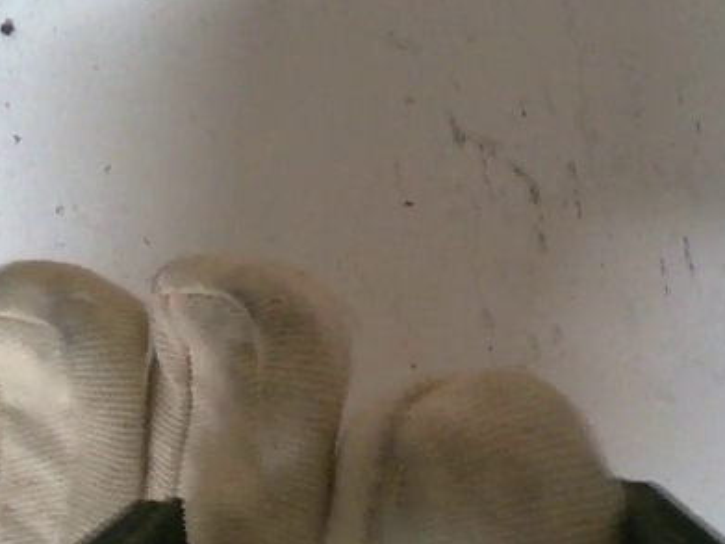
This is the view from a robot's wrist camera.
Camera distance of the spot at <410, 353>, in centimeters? 16.5 cm.
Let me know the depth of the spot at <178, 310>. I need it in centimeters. It's about 9.6 cm away.
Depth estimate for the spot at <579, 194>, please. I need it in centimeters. About 14.7 cm from the camera.
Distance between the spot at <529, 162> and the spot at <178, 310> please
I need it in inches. About 3.4 in apart.
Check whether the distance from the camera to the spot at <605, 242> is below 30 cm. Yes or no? yes
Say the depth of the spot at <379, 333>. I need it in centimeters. Its depth is about 16.8 cm.
